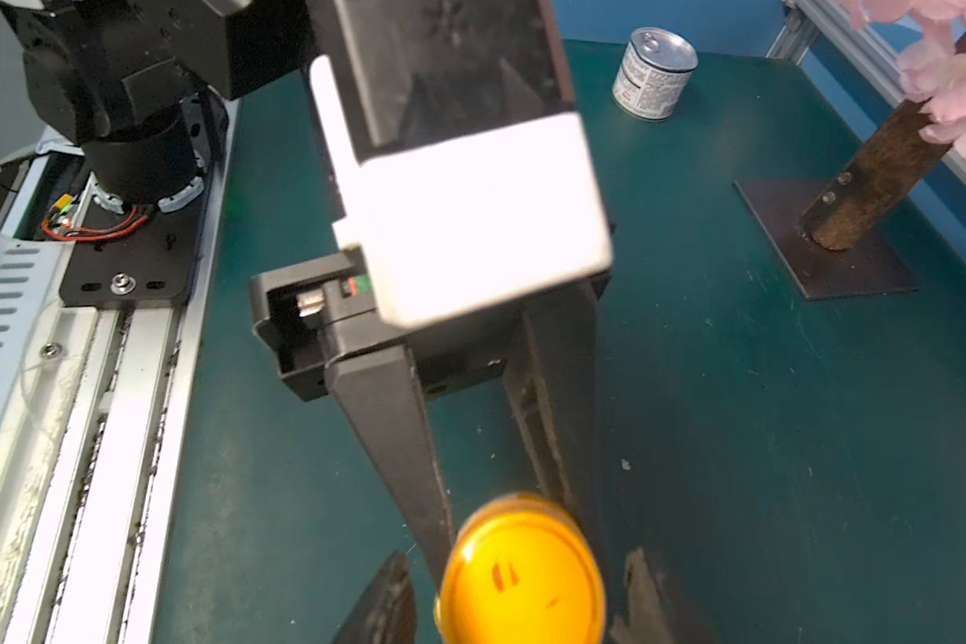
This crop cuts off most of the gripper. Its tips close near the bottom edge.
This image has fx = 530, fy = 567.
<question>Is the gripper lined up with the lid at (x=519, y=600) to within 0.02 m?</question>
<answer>yes</answer>
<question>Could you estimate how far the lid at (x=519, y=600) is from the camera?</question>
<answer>0.102 m</answer>
